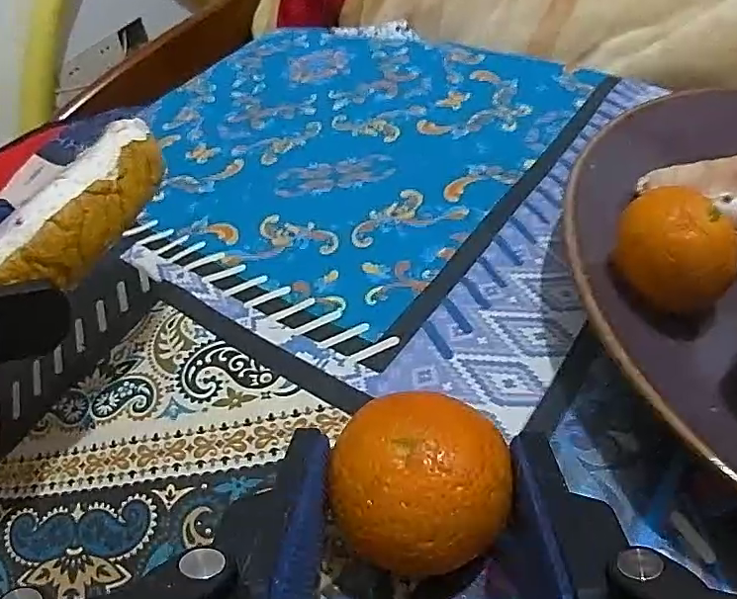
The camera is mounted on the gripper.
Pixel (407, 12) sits fifty centimetres from the camera.
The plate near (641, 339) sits thirteen centimetres from the camera.
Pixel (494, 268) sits eighteen centimetres from the camera.
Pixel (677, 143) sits eighteen centimetres from the camera.
